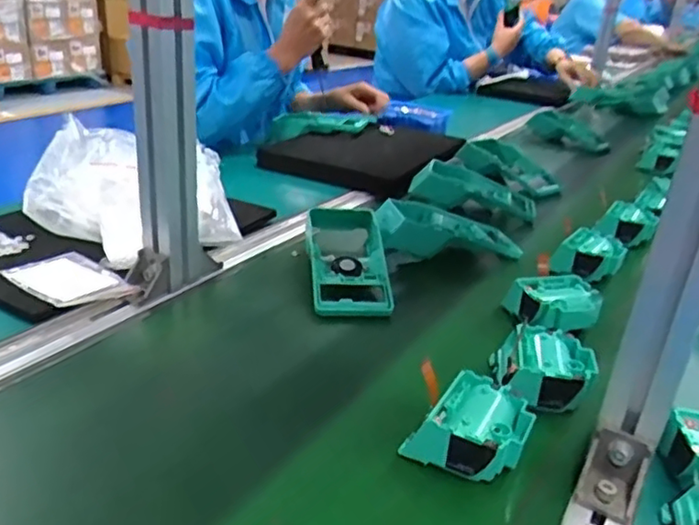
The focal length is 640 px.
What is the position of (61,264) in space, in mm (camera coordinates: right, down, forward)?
(-296, 2, 657)

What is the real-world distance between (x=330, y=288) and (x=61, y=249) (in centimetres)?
30.4

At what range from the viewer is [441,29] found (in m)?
1.946

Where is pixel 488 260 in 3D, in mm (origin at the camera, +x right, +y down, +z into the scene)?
(183, -3, 840)

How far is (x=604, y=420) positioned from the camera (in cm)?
44.0

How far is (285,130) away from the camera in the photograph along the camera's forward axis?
1.215m

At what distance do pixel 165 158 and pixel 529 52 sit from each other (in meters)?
1.901

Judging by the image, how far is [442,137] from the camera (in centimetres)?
136.2

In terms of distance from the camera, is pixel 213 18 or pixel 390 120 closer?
pixel 213 18

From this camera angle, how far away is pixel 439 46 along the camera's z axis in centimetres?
194.4

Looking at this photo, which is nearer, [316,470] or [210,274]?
[316,470]

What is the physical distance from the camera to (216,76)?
1121 millimetres

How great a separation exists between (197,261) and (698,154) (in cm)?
47.2

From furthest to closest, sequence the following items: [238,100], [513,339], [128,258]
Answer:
[238,100] > [128,258] > [513,339]

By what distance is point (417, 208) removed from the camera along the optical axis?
2.747 feet

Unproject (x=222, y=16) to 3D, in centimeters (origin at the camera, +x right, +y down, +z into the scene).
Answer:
(-23.0, -44.4, 115.5)

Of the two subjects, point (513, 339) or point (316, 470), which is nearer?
point (316, 470)

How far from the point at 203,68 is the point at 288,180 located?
10.72 inches

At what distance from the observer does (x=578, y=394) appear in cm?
50.7

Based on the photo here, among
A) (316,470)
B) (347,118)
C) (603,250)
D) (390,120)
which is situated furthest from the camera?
(390,120)

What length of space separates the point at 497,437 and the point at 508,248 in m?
0.409

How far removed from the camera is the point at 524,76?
2.315m

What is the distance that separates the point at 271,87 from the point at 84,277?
1.996ft
